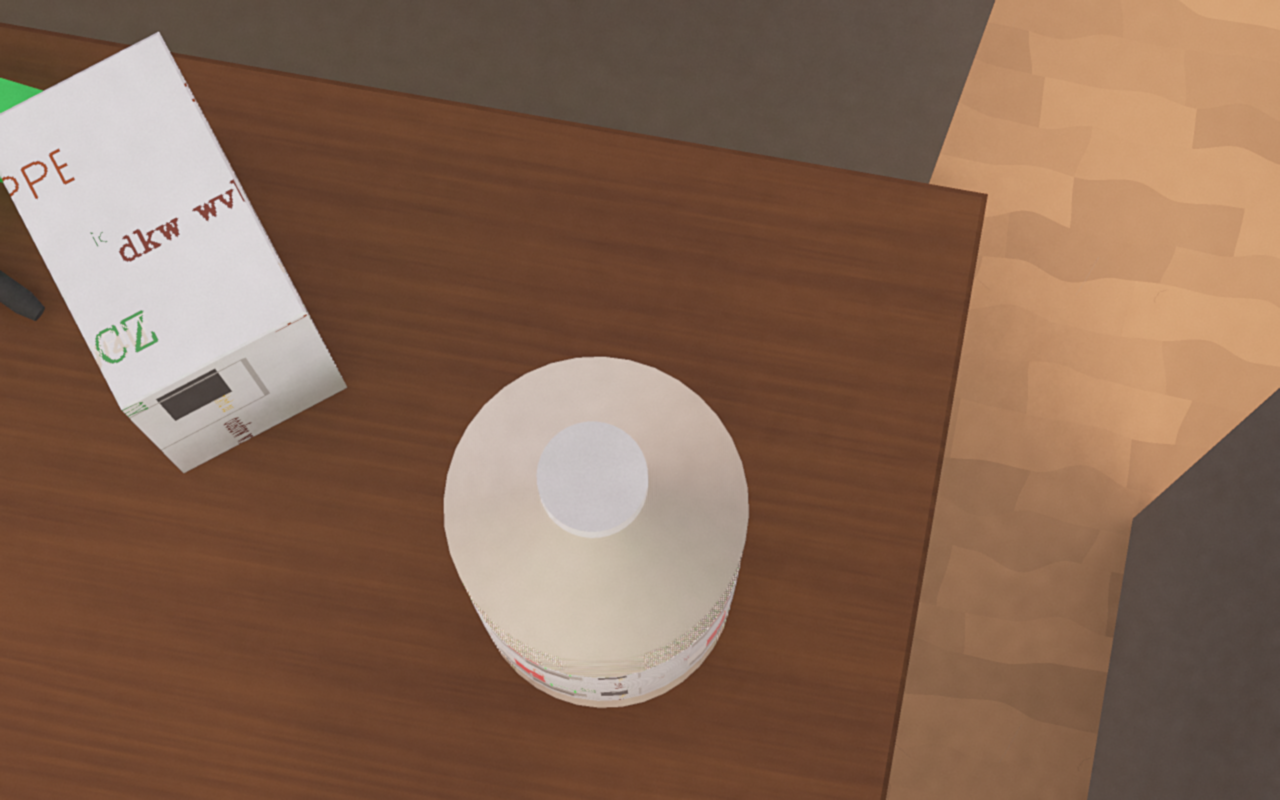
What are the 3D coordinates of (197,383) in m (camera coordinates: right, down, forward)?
(-0.137, -0.005, 1.269)

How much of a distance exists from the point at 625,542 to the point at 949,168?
1.263 m

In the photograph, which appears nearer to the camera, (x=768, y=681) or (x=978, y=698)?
(x=768, y=681)

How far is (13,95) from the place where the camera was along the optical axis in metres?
1.400

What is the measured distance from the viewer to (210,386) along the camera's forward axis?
1.284 metres

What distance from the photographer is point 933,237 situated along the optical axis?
142.3cm

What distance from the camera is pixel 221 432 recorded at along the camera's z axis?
1.374m

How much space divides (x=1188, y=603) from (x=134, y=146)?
33.99 inches

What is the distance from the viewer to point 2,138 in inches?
49.51

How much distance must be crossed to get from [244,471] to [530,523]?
30.2cm

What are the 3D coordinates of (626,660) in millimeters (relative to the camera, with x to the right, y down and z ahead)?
(-4, 76, 1187)

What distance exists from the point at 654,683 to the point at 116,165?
24.4cm

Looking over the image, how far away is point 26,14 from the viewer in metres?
2.303

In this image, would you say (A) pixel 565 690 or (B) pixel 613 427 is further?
(A) pixel 565 690

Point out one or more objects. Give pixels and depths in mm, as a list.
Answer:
- box [162,256]: 1253 mm

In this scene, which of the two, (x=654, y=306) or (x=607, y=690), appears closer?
(x=607, y=690)

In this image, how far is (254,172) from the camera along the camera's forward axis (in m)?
1.427

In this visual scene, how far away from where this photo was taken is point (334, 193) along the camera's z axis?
1426 mm
